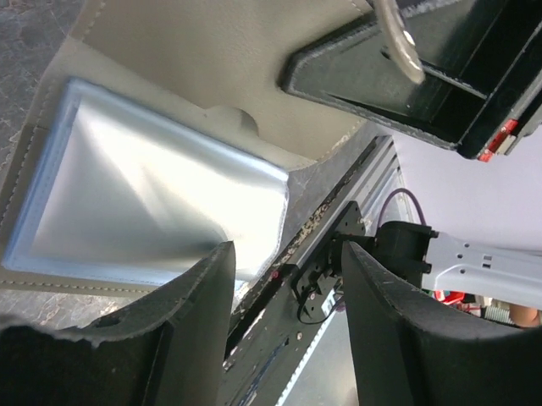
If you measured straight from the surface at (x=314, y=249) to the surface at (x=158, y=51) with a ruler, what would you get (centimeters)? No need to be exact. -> about 43cm
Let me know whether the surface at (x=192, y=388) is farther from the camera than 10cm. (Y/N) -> N
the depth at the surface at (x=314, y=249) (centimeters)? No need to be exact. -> about 51cm
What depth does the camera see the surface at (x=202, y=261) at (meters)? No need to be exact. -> about 0.12m
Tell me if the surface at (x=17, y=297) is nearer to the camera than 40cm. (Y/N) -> Y
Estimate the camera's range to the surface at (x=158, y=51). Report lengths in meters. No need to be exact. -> about 0.11m
